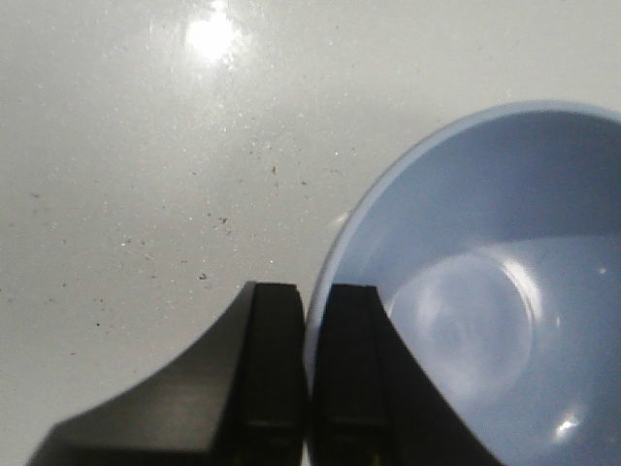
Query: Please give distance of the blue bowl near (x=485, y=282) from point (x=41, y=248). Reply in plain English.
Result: Roughly 167 millimeters.
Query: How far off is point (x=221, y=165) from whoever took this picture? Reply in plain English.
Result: Looks like 192 millimeters.
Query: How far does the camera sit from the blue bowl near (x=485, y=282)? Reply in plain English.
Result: I'd say 171 millimeters.
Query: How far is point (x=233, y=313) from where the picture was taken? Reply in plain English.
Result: Roughly 99 millimeters from the viewpoint.
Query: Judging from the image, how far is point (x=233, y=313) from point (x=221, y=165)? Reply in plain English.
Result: 104 millimeters
